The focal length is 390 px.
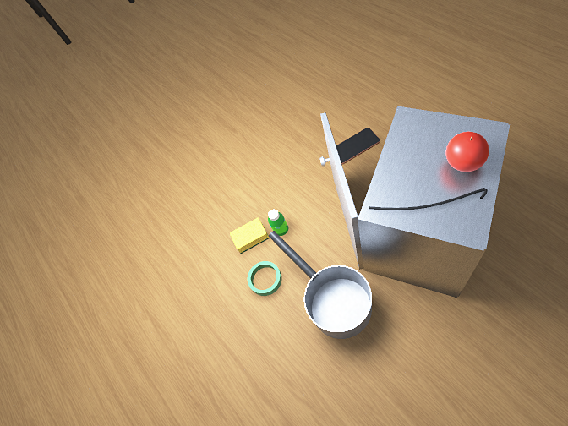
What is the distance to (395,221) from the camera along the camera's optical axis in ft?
2.570

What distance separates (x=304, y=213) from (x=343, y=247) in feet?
0.556

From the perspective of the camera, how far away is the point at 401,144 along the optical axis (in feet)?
2.856

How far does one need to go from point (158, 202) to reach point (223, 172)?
0.244m

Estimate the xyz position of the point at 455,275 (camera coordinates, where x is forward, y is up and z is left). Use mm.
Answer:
(863, -145, -393)

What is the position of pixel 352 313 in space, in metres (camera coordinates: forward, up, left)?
(1.017, -0.267, -0.184)

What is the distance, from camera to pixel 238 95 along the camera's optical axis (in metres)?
1.526

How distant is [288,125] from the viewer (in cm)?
139.2

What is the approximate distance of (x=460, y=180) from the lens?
0.794 m

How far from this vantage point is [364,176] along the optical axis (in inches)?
47.95

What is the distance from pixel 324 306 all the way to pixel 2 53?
2.122m

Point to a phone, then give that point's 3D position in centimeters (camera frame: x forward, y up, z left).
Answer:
(357, 144), at (127.3, 22.7, -24.5)

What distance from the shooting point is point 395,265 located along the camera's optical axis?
37.31 inches

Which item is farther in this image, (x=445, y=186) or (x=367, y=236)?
(x=367, y=236)

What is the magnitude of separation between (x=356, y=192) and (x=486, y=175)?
1.497 ft

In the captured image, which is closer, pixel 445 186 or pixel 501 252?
pixel 445 186

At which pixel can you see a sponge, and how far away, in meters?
[249, 235], 1.165 meters

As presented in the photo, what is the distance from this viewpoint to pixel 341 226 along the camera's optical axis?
3.779ft

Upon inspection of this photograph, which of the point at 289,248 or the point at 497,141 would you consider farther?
the point at 289,248
